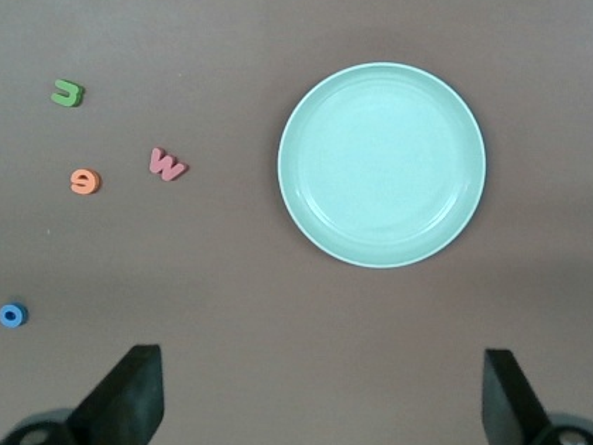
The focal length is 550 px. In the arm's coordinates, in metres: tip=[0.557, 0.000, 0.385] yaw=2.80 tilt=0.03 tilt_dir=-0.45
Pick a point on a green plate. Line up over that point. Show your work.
Green plate: pixel (380, 164)
Where the gripper would land: (359, 178)
Gap right in the image: about 0.021 m
Gap up in the image: about 0.014 m
Image right, in the arm's axes = (cos(yaw), sin(yaw)) = (cos(2.80), sin(2.80)) = (-0.942, 0.335)
Image up, in the arm's axes = (-sin(yaw), cos(yaw)) = (-0.335, -0.942)
Move = gap right * image right + gap up * image up = 0.021 * (-0.942, 0.335) + 0.014 * (-0.335, -0.942) = (-0.024, -0.006) m
New position = tip + move = (0.557, 0.000) + (-0.024, -0.006) = (0.533, -0.006) m
Distance to move = sqrt((-0.024)^2 + (-0.006)^2) = 0.025 m
Lined up before the move (within 0.02 m)? 0.025 >= 0.02, so no
